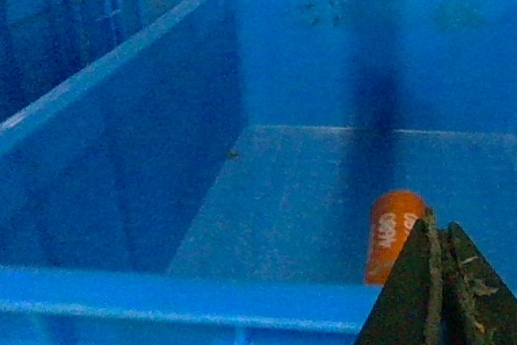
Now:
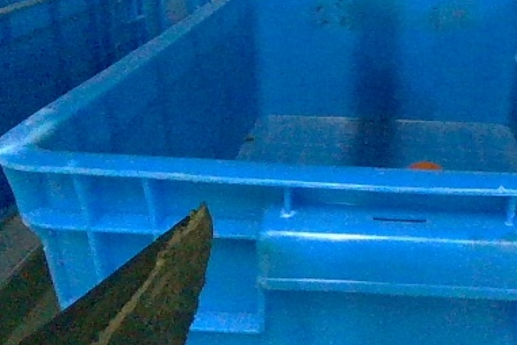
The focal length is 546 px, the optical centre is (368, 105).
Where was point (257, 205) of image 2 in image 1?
[200, 336]
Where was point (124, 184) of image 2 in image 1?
[6, 311]
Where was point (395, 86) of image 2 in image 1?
[396, 92]
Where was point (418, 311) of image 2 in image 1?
out of view
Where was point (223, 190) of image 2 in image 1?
[149, 322]
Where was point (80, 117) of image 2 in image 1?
out of view
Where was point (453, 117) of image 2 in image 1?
[461, 127]
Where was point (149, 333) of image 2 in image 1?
on the gripper
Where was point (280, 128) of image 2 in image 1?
[267, 140]
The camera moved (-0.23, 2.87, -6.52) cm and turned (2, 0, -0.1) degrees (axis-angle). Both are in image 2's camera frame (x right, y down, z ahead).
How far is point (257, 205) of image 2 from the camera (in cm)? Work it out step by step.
Same point in image 1: (200, 336)
Lens distortion: small
Corrected for the turn = (200, 336) rotated by (-2, 0, 0.1) degrees = (197, 359)
Disparity in y = 359 - 205 = 154 px
Pixels from centre = 359 - 105 = 254 px
Depth = (focal length * move down - pixels from centre * move ahead) / disparity = (546 * 2.87 - 254 * (-6.52)) / 154 = (1567.02 - (-1656.08)) / 154 = 3223.1 / 154 = 20.9 cm
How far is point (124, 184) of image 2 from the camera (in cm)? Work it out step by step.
Same point in image 1: (6, 311)
Lens distortion: small
Corrected for the turn = (6, 311) rotated by (-2, 0, 0.1) degrees = (1, 332)
Disparity in y = 332 - 184 = 148 px
Pixels from centre = 332 - 105 = 227 px
Depth = (focal length * move down - pixels from centre * move ahead) / disparity = (546 * 2.87 - 227 * (-6.52)) / 148 = (1567.02 - (-1480.04)) / 148 = 3047.06 / 148 = 20.6 cm
